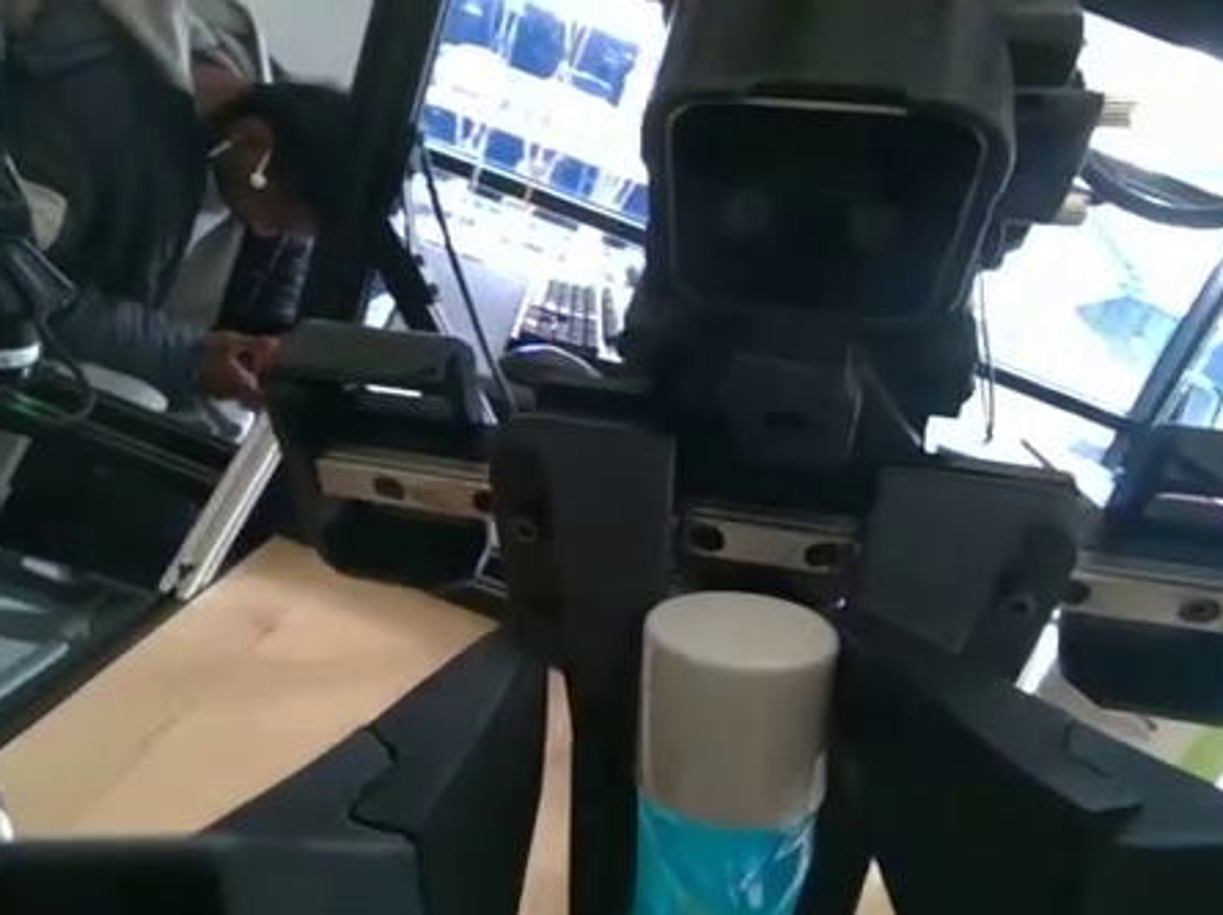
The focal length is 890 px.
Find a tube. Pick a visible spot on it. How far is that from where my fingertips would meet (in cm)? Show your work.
Where the fingertips would meet: pixel (704, 639), depth ≈ 10.9 cm
Tube: pixel (726, 817), depth ≈ 9.7 cm
Forward = object depth − fingertip depth = 9.7 − 10.9 = -1.2 cm
Right of the fingertips ≈ 0.1 cm
Down from the fingertips ≈ 1.7 cm
Total distance = √(forward² + right² + down²) = √((-1.2)² + 0.1² + 1.7²) = 2.1 cm
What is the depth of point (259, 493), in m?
0.59
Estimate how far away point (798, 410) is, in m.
0.15
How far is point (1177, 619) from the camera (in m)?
0.15
